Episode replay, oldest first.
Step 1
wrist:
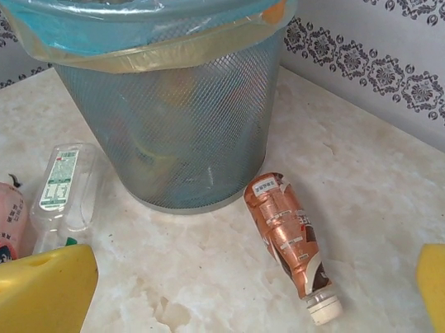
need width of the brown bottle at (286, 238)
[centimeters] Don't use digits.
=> Five centimetres
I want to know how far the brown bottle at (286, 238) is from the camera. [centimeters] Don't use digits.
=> Thirty-four centimetres
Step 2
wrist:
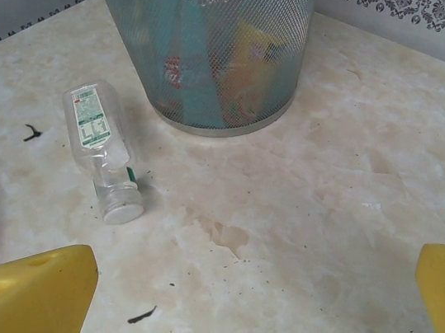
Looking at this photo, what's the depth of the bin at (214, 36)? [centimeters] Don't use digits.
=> Twenty-eight centimetres
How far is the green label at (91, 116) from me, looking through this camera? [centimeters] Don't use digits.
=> Thirty-five centimetres
